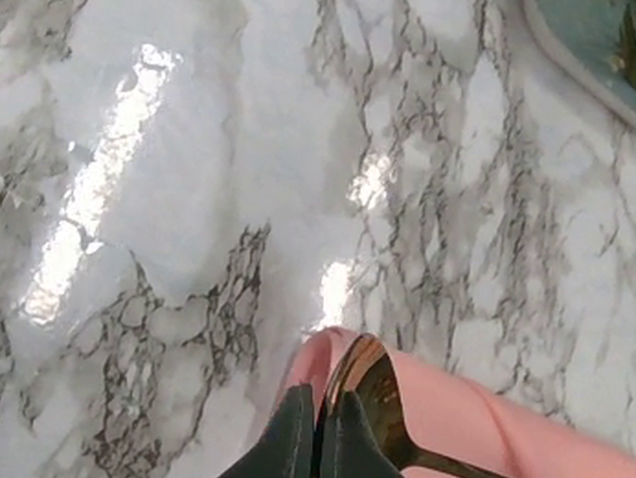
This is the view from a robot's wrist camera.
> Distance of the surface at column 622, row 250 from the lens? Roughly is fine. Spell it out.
Forty centimetres
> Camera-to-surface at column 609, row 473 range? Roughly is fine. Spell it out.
Thirty-two centimetres
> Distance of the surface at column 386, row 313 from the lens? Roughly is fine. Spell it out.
Thirty-two centimetres
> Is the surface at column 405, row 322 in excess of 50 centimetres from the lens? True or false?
False
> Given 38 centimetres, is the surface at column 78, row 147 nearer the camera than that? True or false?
True
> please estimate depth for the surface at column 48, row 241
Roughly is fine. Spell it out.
Twenty-seven centimetres
